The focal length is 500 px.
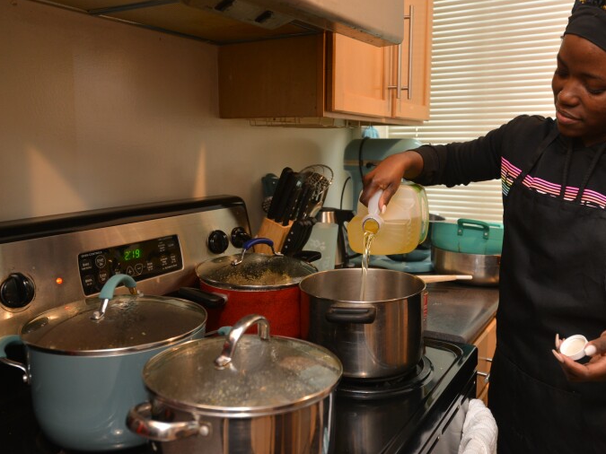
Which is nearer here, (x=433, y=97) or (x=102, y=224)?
(x=102, y=224)

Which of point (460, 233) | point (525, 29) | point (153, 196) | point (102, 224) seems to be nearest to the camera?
point (102, 224)

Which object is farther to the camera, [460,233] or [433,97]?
[433,97]

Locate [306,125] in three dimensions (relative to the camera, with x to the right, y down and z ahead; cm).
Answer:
(1, -35, 169)

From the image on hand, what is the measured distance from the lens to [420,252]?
1.86m

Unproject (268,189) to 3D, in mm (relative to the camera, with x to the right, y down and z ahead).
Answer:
(-102, -114, 1517)

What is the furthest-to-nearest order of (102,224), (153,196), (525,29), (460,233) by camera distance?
(525,29) > (460,233) > (153,196) > (102,224)

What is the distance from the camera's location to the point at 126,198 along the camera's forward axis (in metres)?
1.16

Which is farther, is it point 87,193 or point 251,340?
point 87,193

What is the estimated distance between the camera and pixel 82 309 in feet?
2.48

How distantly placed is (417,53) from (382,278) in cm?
97

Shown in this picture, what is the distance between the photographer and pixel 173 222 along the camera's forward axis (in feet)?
3.61

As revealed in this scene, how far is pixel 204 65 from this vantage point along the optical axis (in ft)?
4.30

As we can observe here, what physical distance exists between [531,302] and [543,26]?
61.1 inches

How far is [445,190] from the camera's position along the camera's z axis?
237cm

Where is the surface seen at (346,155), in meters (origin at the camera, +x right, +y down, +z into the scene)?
(0.18, -0.29, 2.02)

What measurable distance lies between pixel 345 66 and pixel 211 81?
364 millimetres

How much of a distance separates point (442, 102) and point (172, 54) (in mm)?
1505

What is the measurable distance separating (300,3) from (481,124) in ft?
5.70

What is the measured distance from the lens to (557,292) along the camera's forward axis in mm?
978

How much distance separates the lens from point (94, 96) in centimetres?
107

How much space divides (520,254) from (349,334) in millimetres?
466

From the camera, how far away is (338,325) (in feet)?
2.76
